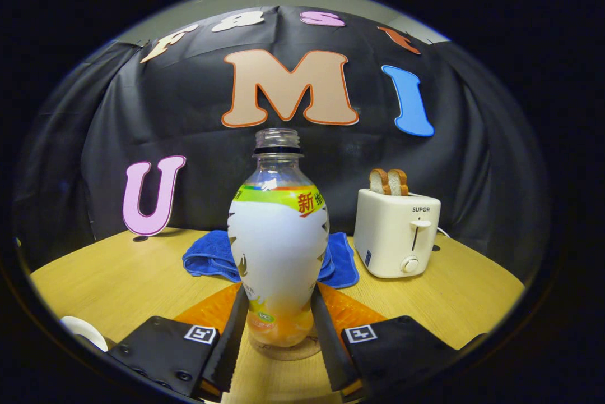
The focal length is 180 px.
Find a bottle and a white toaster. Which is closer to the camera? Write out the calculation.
Bottle: at (277, 223), depth ≈ 7.8 cm
White toaster: at (396, 219), depth ≈ 23.1 cm
Depths: 7.8 < 23.1
Closer to the camera: bottle
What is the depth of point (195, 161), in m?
0.48
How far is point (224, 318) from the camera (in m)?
0.08
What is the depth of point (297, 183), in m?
0.09
